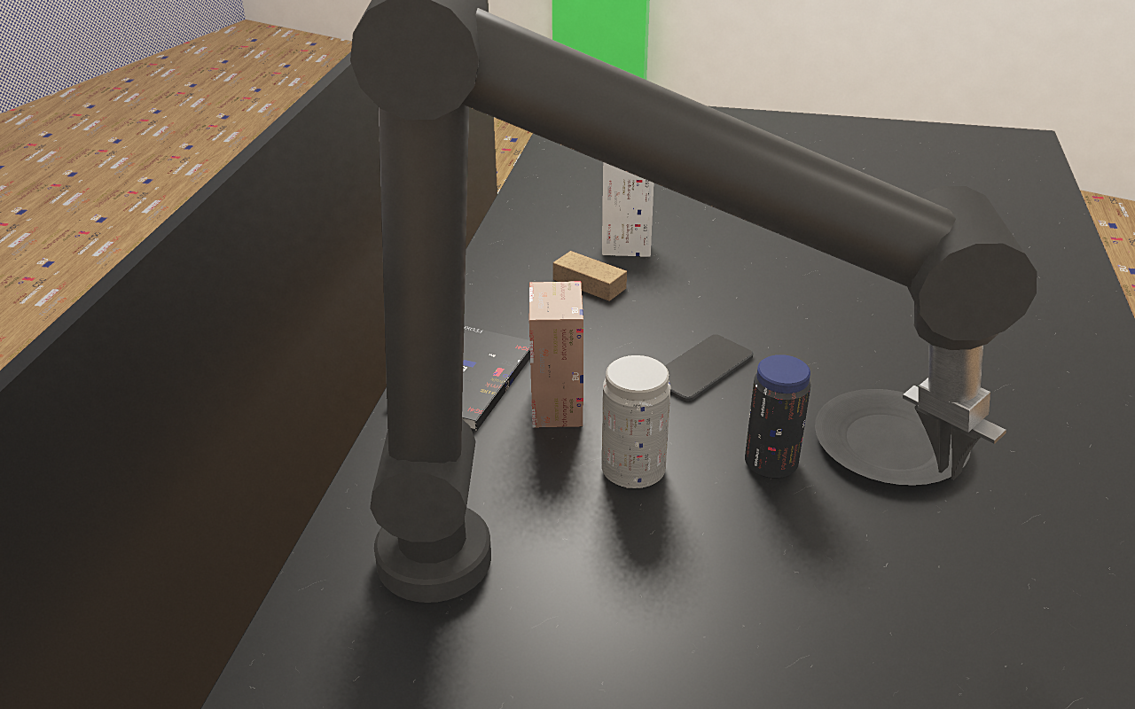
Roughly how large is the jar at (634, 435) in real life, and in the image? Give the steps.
True size ≈ 16.0 cm
Edge pixels: (633, 488), (638, 356)
Size in the image = √((638 - 633)² + (488 - 356)²) = 132 px
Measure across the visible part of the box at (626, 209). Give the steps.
True size ≈ 7.8 cm
Edge pixels: (603, 209), (652, 210)
Size in the image = √((652 - 603)² + (210 - 209)²) = 49 px
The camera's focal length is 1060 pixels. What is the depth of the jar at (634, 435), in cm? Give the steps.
Distance = focal length · true size / size in the image = 1060 · 16.0 / 132 = 128.5 cm
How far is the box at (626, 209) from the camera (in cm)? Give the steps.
Distance = focal length · true size / size in the image = 1060 · 7.8 / 49 = 168.7 cm
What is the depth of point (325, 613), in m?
1.119
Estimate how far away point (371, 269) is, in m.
1.748
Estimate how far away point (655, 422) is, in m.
1.217
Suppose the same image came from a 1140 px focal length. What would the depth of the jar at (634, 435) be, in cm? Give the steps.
Distance = focal length · true size / size in the image = 1140 · 16.0 / 132 = 138.2 cm
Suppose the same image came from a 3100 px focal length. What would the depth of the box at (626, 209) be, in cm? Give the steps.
Distance = focal length · true size / size in the image = 3100 · 7.8 / 49 = 493.5 cm
